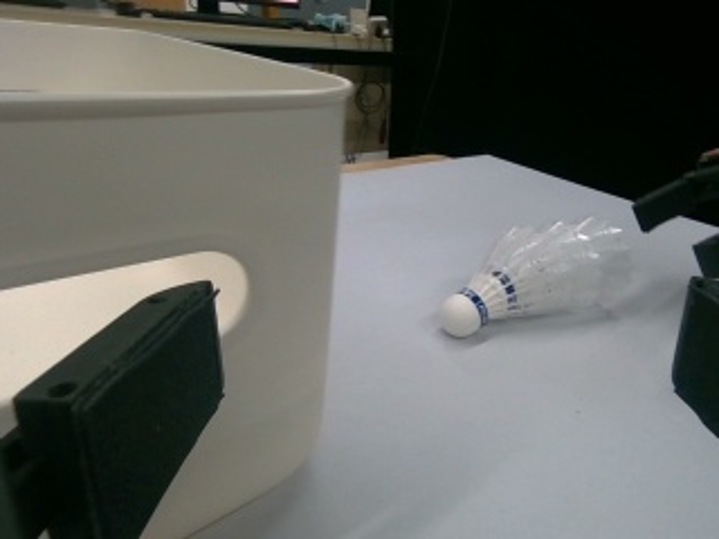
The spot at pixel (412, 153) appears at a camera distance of 160cm.
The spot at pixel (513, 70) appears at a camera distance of 121cm.
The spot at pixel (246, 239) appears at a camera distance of 13cm.
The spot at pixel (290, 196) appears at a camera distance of 13cm.
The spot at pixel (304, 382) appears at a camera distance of 17cm.
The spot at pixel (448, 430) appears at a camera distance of 22cm.
